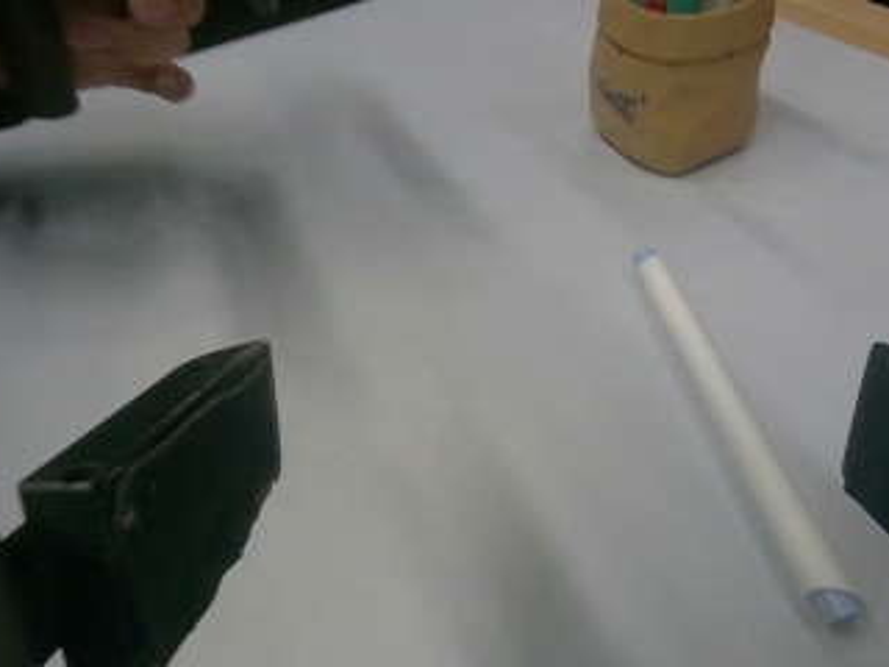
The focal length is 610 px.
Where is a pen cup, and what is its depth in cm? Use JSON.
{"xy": [673, 62], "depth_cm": 25.1}
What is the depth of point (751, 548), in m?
0.173
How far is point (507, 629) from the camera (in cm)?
16.8
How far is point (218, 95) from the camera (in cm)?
42.4
